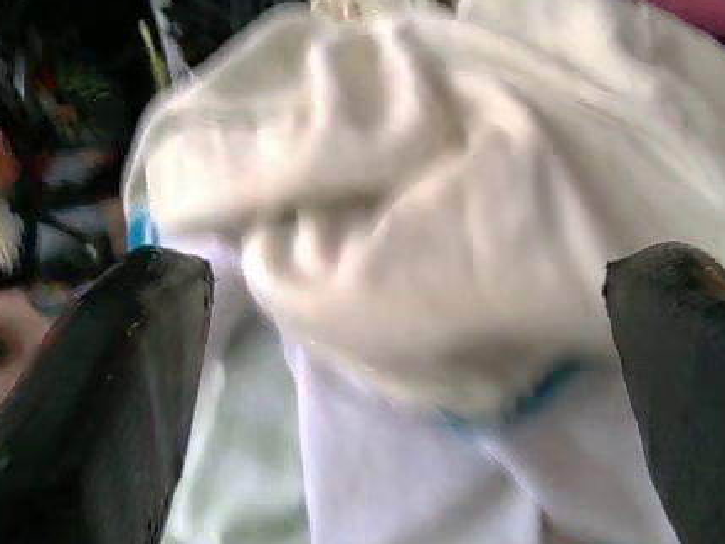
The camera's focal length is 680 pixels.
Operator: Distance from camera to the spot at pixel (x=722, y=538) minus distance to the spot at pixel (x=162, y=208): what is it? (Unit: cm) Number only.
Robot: -14
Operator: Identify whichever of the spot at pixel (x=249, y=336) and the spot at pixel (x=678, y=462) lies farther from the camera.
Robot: spot at pixel (x=249, y=336)
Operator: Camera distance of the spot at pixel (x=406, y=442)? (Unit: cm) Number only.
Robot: 19
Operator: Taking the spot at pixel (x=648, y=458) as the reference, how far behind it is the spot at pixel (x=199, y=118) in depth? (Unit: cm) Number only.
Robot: 13
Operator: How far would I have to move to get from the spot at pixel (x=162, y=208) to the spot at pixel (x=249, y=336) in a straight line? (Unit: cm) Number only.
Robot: 5
